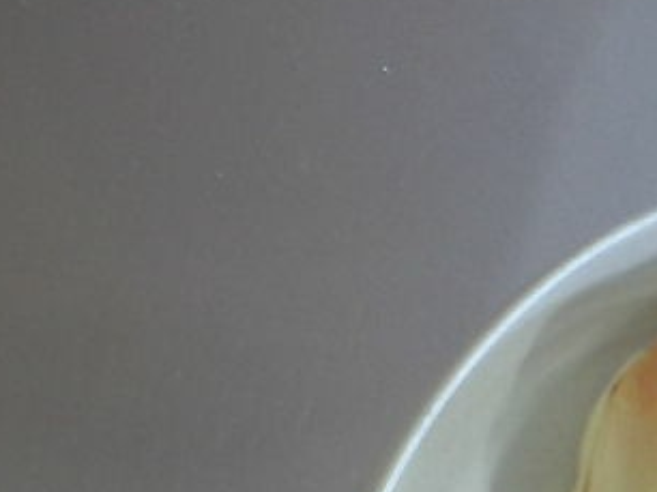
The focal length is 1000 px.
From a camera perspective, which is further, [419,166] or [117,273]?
[419,166]

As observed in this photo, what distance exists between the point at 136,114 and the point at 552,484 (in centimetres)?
15.3

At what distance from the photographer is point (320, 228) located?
0.991 ft

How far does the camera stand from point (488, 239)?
330mm

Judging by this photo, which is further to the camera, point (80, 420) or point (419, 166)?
point (419, 166)

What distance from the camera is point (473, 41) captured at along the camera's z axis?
0.32 meters

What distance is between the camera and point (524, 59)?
327 mm

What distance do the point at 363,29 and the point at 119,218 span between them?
9.2 cm

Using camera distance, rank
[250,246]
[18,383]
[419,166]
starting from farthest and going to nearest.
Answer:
[419,166] > [250,246] > [18,383]

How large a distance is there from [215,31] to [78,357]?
0.10m

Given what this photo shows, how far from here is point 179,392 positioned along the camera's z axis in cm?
28.8

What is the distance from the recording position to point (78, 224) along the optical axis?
269mm

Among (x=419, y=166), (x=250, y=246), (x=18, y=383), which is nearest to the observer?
(x=18, y=383)

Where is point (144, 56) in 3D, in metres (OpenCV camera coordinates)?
(-0.050, -0.052, 0.271)

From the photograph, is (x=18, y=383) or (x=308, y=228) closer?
(x=18, y=383)

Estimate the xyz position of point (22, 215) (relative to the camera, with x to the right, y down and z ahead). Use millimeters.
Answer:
(-82, -8, 261)

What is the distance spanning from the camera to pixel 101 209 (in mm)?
271

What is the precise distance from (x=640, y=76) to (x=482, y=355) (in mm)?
209

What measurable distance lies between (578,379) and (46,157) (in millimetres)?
154

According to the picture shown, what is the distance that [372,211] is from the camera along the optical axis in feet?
1.01

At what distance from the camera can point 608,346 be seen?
177mm

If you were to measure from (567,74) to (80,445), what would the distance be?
19.3cm

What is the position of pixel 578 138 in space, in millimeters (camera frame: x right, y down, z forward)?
(81, -35, 340)
